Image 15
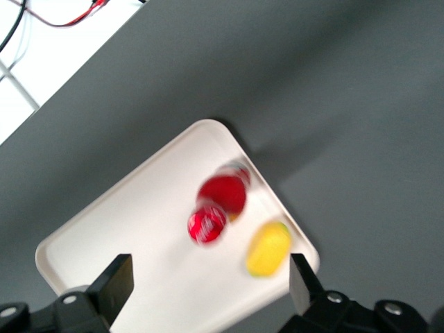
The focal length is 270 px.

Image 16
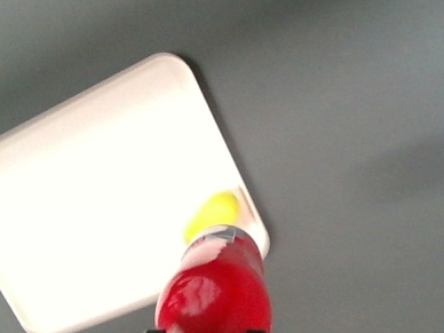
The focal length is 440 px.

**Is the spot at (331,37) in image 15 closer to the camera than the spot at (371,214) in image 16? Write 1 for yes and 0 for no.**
1

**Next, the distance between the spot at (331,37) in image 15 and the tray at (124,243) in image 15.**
16.0 in

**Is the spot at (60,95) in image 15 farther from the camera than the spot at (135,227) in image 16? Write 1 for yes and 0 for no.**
0

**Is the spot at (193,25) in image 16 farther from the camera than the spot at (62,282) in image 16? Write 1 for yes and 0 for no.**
0

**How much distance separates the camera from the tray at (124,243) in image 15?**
15.9 in

